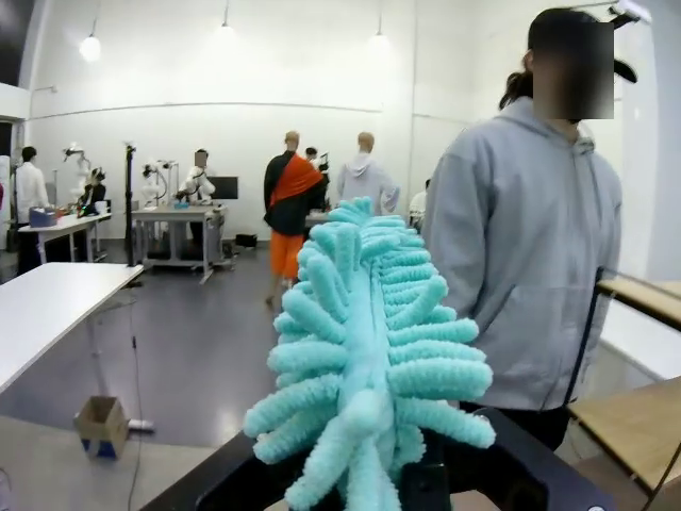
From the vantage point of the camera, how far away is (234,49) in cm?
507.8

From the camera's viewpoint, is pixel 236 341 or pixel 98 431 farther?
pixel 236 341

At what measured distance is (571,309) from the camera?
58.3 centimetres

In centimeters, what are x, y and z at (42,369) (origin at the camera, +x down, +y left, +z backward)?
(74.8, 206.0, -201.9)

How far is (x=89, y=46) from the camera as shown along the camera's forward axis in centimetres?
471.6

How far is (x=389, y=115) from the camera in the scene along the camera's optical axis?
5630 mm

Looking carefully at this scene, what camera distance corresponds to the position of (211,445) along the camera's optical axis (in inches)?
66.73

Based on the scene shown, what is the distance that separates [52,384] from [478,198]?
260.5cm

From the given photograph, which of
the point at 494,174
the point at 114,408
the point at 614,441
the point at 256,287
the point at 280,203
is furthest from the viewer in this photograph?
the point at 256,287

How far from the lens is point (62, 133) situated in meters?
5.186

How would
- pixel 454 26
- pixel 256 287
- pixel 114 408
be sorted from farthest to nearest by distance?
pixel 454 26, pixel 256 287, pixel 114 408

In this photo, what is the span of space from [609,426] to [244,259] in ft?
17.237

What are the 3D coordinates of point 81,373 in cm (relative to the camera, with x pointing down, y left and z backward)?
(75.0, 174.2, -210.9)

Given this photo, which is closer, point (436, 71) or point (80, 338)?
point (80, 338)

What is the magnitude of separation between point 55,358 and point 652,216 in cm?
389.5

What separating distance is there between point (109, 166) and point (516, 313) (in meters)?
6.618

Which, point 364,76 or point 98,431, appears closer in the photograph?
point 98,431

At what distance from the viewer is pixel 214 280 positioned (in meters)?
4.266

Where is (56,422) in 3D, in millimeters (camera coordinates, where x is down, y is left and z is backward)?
(886, 1565, -1583)

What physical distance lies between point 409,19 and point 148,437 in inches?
244.37

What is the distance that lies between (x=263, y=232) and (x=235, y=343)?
3390mm

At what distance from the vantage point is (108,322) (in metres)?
2.917

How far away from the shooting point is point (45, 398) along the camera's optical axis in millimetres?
1744
